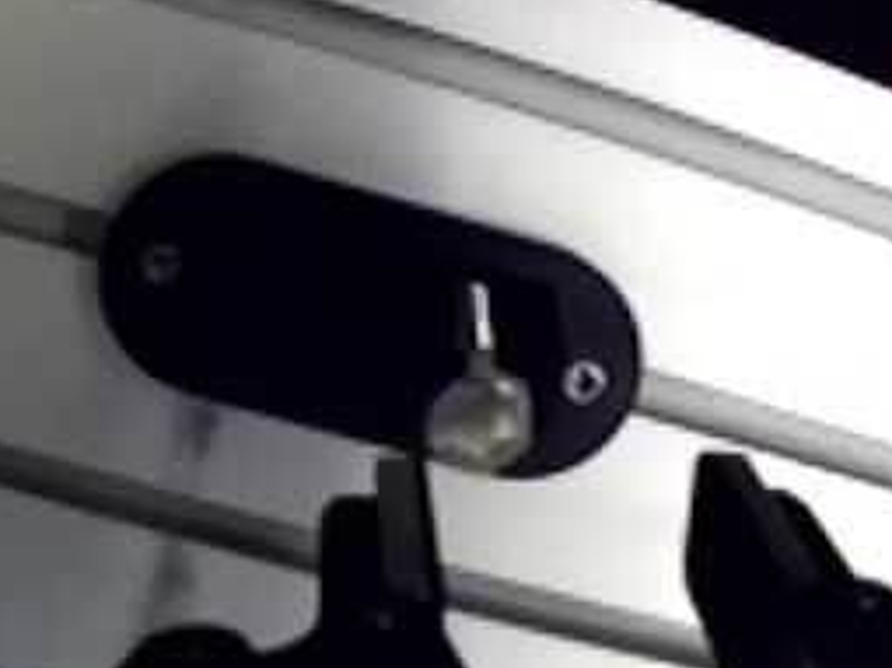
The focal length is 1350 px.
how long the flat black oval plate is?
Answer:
Best guess, 10.5 cm.
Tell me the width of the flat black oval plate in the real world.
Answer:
Approximately 4.6 cm.
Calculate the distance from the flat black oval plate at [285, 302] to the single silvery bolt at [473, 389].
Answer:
Straight line: 5.1 cm.
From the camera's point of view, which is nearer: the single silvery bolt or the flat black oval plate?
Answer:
Looks like the single silvery bolt.
